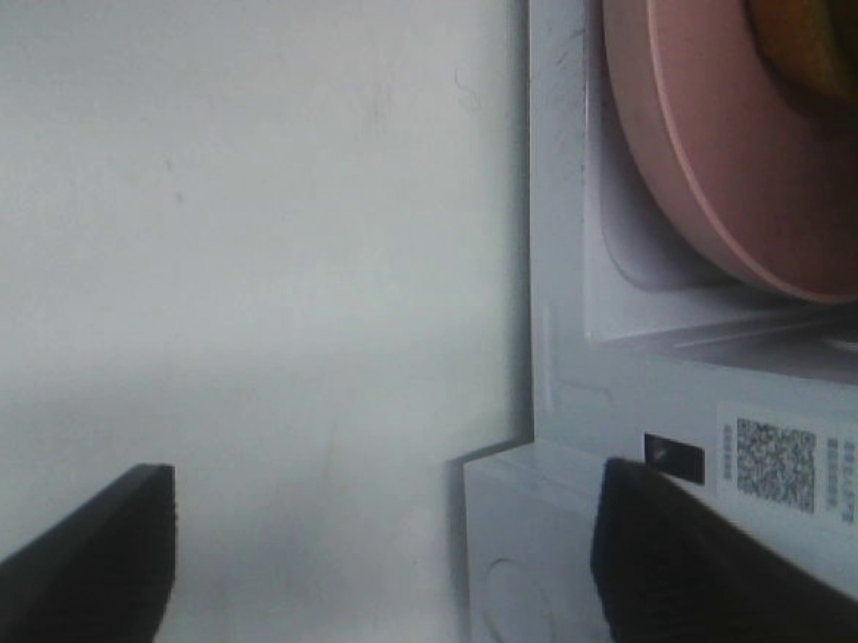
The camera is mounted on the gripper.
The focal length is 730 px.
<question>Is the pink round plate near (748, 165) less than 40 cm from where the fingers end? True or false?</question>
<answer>true</answer>
